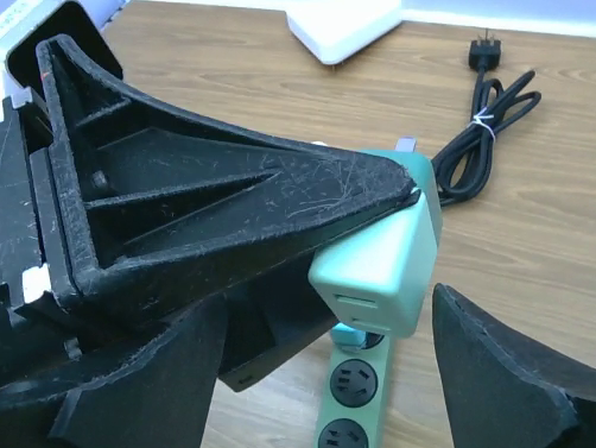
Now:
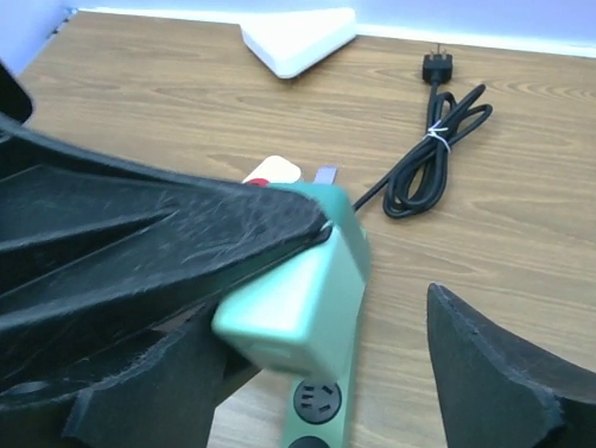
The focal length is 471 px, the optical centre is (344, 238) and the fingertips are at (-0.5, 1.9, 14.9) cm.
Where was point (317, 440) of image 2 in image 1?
[352, 422]
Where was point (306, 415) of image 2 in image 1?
[342, 398]
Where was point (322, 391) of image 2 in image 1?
[358, 375]
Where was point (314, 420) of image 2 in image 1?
[349, 403]
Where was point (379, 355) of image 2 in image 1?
[415, 343]
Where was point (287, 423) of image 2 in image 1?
[324, 405]
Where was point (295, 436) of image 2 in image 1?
[330, 418]
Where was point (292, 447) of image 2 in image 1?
[328, 428]
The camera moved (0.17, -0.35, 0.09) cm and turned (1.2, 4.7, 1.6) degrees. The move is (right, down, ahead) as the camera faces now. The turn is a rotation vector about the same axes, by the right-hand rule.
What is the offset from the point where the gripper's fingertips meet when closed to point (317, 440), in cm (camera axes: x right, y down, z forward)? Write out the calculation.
In image 1: (352, 422)
Lens distortion: small
With the camera's turn undone = (352, 422) rotated by (-1.2, -4.7, -1.6) degrees = (319, 434)
Disparity in y = 434 - 440 = -6 px, too small to triangulate
Estimated depth: about 33.2 cm
Right of the camera = (x - centre x) * depth / focal length = (317 - 344) * 33.2 / 471 = -1.9 cm
Down from the camera = (y - centre y) * depth / focal length = (440 - 238) * 33.2 / 471 = 14.2 cm
From the fingertips = (right, down, depth) - fingertips = (-1.9, 14.2, 33.2) - (-0.5, 1.9, 14.9) = (-1.4, 12.3, 18.3) cm
Between the fingers? no
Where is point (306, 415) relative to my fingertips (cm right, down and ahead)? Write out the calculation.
In image 1: (342, 398)
Lens distortion: small
With the camera's turn undone = (342, 398) rotated by (-1.2, -4.7, -1.6) degrees = (308, 410)
Disparity in y = 410 - 415 = -5 px, too small to triangulate
Estimated depth: about 34.2 cm
Right of the camera = (x - centre x) * depth / focal length = (306 - 344) * 34.2 / 471 = -2.8 cm
Down from the camera = (y - centre y) * depth / focal length = (415 - 238) * 34.2 / 471 = 12.9 cm
From the fingertips = (right, down, depth) - fingertips = (-2.8, 12.9, 34.2) - (-0.5, 1.9, 14.9) = (-2.3, 11.0, 19.3) cm
Between the fingers? no
